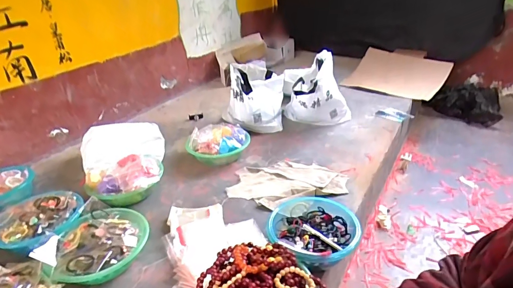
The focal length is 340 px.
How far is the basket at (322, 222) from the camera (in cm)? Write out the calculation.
Opposite edges: (266, 232), (361, 232)
Actual span ≈ 24.2 cm
Span in pixels = 361 − 266 = 95 px
Depth = focal length × actual span ÷ span in pixels = 340 × 24.2 ÷ 95 = 86.6 cm
